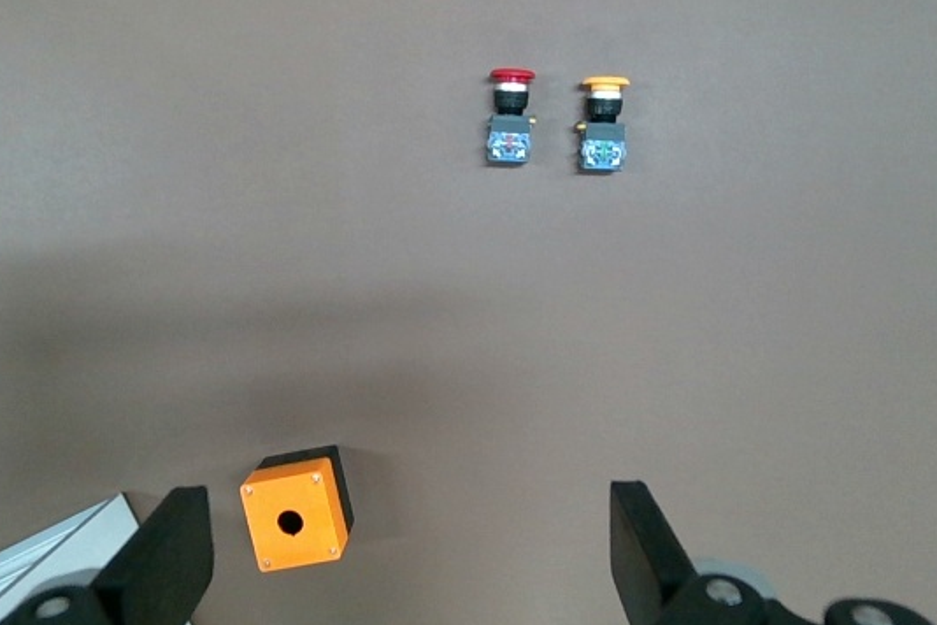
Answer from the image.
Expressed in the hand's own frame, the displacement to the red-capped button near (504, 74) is 55mm to the right, 156mm up and 415mm forward.
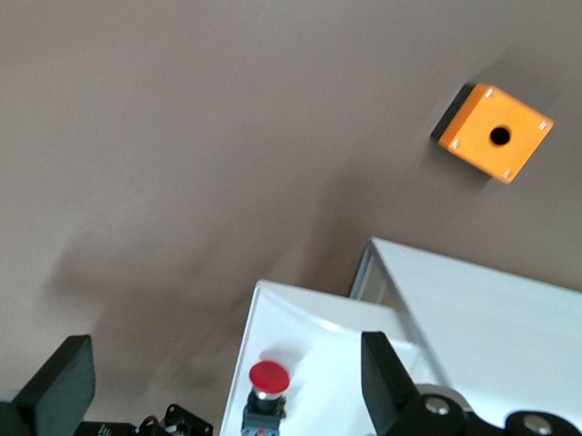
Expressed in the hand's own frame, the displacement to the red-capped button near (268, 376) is 24mm to the right, 146mm down and 224mm forward.
